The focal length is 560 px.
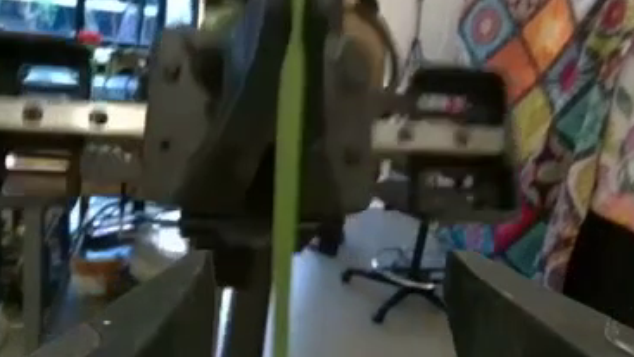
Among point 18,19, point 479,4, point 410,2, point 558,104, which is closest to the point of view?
point 558,104

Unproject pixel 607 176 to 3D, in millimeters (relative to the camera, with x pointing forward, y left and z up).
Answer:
(2463, -1232, 7)

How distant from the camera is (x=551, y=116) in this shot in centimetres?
275.2

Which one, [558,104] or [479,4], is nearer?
[558,104]

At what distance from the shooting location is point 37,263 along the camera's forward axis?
1612 mm

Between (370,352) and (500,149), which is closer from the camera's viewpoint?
(500,149)

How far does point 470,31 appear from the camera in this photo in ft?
10.854

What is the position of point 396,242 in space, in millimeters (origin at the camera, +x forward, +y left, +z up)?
(3506, -484, -396)

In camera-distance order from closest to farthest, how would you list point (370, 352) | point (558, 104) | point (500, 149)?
1. point (500, 149)
2. point (370, 352)
3. point (558, 104)

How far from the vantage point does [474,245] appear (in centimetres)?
325.2

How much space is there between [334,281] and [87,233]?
4.201ft

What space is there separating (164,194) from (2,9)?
4753mm

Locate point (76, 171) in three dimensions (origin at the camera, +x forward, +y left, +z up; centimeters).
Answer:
(17.0, 7.5, 0.2)

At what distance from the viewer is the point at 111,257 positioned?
2.058 m

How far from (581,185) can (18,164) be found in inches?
106.71

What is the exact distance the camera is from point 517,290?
87mm

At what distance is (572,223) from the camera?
2593mm

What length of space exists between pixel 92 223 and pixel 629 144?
2.320 m

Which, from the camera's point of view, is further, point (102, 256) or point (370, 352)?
point (370, 352)

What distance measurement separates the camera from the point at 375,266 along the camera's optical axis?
10.008 ft

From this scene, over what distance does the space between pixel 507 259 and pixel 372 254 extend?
28.90 inches

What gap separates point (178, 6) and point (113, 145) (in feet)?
15.347

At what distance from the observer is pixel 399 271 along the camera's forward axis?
9.748 feet
